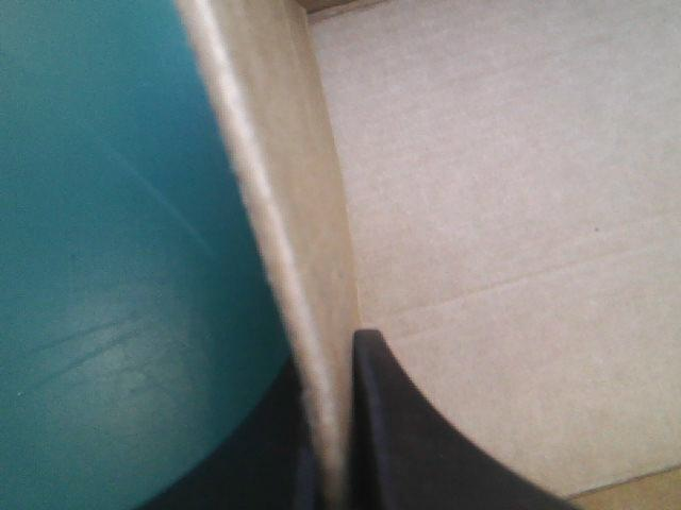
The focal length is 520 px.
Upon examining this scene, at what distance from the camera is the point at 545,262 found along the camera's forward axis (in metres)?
0.173

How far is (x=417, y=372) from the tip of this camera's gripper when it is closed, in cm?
6.4

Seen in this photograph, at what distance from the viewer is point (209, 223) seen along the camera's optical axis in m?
0.179

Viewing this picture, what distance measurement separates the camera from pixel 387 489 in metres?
0.061

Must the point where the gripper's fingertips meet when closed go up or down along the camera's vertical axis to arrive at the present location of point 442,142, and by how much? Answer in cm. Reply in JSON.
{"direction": "up", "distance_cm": 5.9}

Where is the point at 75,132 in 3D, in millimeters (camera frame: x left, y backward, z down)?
(86, -174, -32)

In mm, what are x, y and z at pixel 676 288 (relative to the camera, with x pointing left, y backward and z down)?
(-111, -174, 20)

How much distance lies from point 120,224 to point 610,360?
0.169 m

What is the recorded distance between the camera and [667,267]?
173mm

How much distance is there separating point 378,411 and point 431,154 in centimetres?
10.4

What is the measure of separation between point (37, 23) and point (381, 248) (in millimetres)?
132

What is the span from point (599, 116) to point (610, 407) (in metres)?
0.096

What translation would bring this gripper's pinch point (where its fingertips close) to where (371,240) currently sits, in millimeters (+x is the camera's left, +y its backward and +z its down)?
(-10, -51, -28)

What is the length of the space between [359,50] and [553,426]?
0.139 m

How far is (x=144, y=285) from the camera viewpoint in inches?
7.11

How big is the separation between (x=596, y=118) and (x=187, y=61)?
132 mm

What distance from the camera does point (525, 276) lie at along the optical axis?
0.568ft

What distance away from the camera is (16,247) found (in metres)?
0.178

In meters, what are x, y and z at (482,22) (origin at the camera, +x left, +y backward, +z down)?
(-0.046, -0.165, -0.064)

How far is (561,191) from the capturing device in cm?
17.0

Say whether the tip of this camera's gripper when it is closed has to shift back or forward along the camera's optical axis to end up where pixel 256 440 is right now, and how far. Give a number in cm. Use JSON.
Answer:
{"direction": "back", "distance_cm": 4.5}

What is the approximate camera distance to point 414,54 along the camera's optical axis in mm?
166
